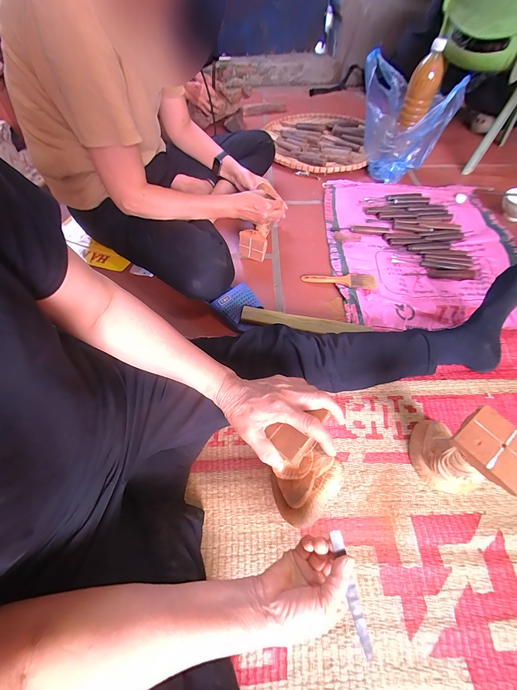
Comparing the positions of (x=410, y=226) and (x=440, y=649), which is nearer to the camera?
(x=440, y=649)

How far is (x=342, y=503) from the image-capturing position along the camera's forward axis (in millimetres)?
442

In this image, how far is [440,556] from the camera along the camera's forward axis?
0.403 meters

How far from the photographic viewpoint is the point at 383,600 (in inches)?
14.95

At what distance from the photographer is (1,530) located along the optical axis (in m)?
0.184

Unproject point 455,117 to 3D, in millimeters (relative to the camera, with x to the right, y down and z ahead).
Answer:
(780, -898, 1098)

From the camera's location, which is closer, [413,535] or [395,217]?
[413,535]

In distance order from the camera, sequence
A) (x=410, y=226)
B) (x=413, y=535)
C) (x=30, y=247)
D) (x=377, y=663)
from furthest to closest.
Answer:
(x=410, y=226)
(x=413, y=535)
(x=377, y=663)
(x=30, y=247)

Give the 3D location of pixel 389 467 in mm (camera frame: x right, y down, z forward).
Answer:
(220, 207, 468)

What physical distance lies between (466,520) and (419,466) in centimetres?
9.2

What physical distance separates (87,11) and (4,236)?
41.7cm

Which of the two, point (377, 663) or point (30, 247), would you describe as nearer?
point (30, 247)

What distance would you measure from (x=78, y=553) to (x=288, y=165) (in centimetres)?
112.8

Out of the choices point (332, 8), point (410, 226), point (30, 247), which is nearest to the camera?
point (30, 247)

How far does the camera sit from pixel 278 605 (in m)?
0.283

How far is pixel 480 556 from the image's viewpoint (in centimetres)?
40.0

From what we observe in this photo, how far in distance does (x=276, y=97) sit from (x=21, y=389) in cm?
169.9

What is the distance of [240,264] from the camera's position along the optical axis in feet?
2.466

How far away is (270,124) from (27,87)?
89.2 cm

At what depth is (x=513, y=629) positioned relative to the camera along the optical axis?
0.361m

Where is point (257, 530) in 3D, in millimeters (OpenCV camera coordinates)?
(-2, 285, 426)

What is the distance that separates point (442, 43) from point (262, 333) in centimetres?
88.1

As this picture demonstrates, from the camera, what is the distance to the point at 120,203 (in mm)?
584
